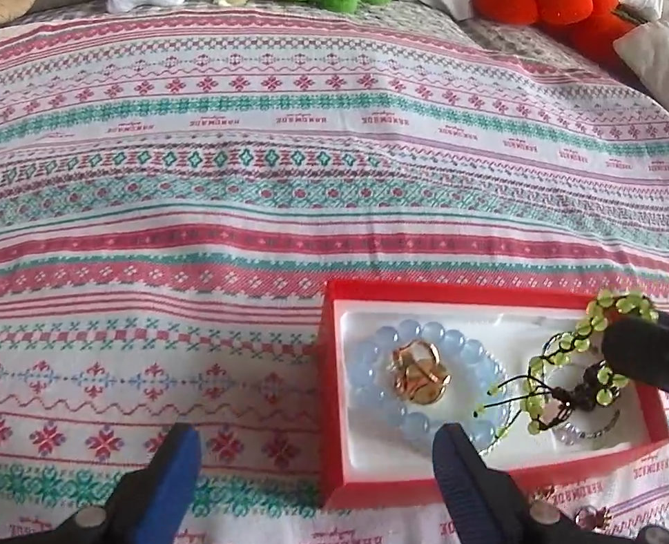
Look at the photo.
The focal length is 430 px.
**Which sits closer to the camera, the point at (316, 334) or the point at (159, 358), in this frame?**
the point at (159, 358)

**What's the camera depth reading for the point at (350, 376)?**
about 17.5 cm

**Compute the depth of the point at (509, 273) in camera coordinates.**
about 28.2 cm

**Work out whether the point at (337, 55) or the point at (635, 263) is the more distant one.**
the point at (337, 55)

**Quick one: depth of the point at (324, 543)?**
about 16.4 cm

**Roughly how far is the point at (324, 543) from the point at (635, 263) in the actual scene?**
about 34.0 cm

